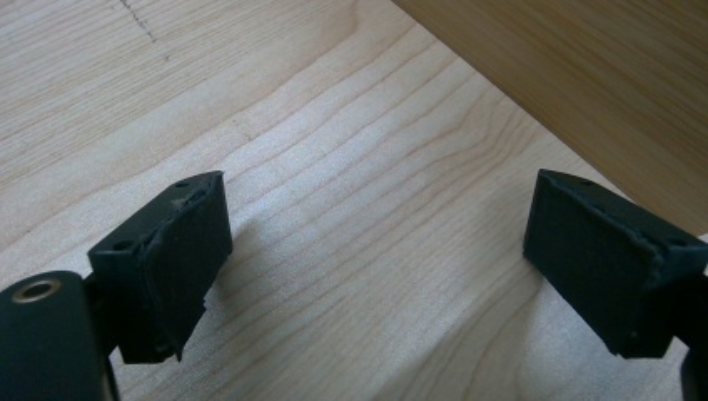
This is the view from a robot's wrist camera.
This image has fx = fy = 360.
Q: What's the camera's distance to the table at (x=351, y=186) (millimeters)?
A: 107 millimeters, roughly.
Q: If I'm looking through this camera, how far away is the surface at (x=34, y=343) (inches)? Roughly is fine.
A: Somewhere near 2 inches.
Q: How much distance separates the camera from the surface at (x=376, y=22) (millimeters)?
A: Somewhere near 134 millimeters.
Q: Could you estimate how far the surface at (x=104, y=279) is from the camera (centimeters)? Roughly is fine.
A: I'd say 6 centimeters.
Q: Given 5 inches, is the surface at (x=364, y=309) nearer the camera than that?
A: yes
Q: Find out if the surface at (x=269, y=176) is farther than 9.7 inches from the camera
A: no
